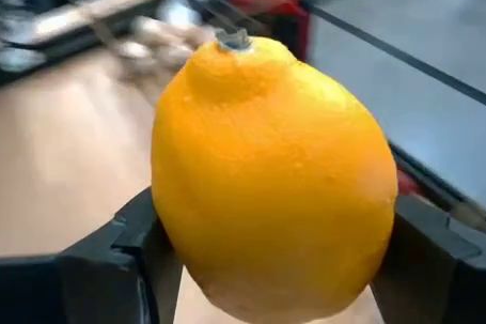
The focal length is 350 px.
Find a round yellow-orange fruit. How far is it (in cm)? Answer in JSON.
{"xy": [270, 180], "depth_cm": 6.7}
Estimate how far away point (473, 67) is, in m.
1.726
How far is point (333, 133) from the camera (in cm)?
7.0
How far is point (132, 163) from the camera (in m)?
0.431
